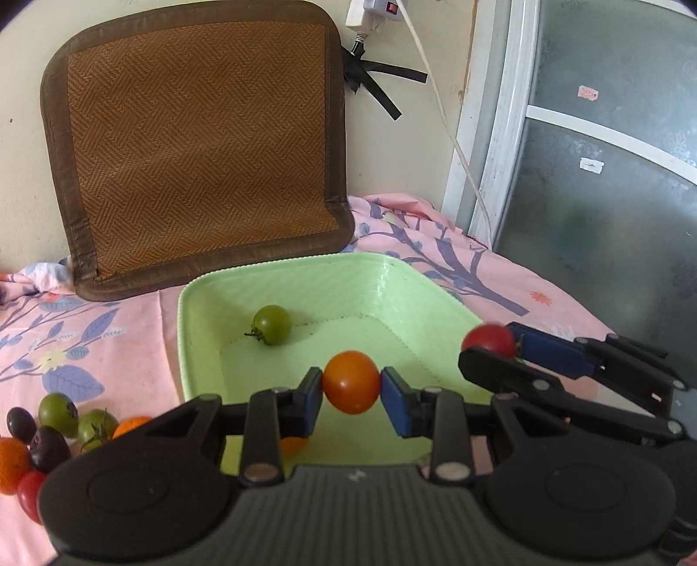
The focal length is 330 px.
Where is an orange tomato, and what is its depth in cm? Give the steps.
Pixel: (352, 376)
Endpoints: (326, 365), (376, 398)
Size in the image = sqrt((376 - 326)**2 + (398 - 365)**2) = 60 px
Real size ~ 2.6 cm
Distance from the camera = focal length * real size / size in the image = 330 * 2.6 / 60 = 14.3 cm
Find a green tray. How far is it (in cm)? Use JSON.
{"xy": [371, 303], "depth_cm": 26.0}
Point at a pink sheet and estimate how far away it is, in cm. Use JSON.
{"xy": [107, 354], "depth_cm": 18.9}
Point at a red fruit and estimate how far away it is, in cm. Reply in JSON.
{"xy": [497, 338], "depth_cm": 14.6}
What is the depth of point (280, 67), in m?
0.303
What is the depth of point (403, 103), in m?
0.439
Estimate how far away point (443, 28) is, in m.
0.390
